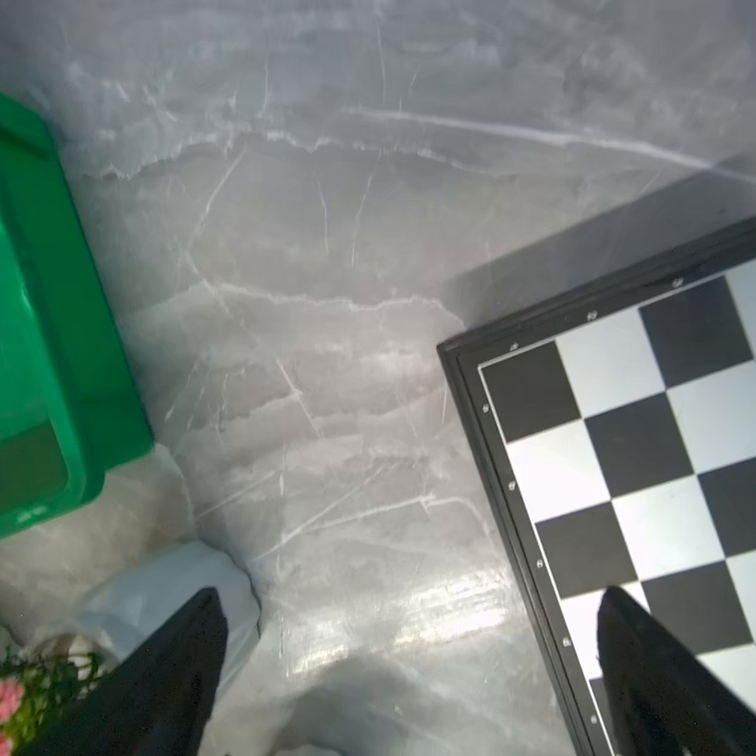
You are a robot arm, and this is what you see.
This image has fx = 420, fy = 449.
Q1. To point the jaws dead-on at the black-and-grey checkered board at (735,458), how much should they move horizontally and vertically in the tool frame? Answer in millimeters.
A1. 135 right and 22 down

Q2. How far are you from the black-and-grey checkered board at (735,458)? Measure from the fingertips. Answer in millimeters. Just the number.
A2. 159

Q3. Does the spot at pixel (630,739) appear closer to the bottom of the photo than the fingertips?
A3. yes

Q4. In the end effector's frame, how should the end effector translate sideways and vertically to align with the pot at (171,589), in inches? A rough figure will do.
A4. 5 left and 4 down

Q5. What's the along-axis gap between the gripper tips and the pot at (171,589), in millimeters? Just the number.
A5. 90

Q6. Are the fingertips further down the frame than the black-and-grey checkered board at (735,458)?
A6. yes

